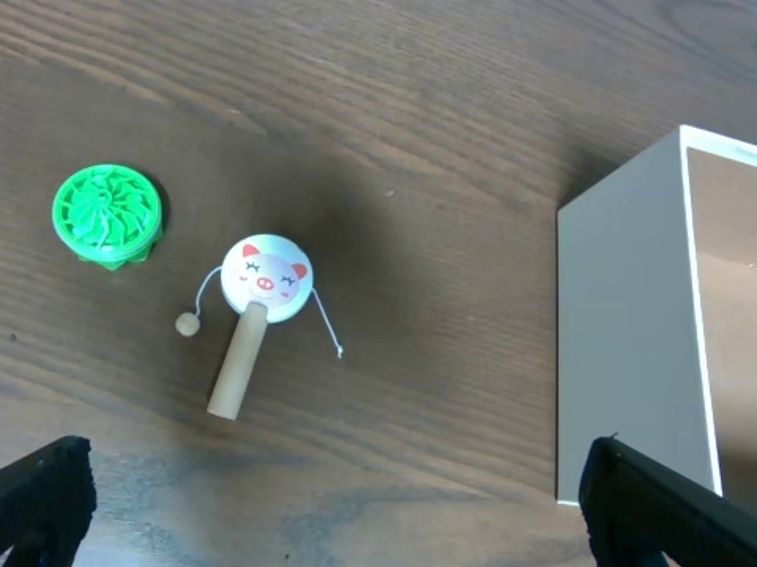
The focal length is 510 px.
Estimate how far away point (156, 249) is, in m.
0.280
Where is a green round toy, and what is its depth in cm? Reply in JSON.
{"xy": [108, 203], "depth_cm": 25.2}
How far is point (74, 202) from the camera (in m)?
0.256
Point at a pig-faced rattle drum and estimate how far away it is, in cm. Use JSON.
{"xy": [265, 268], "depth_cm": 27.9}
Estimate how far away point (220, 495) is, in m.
0.249
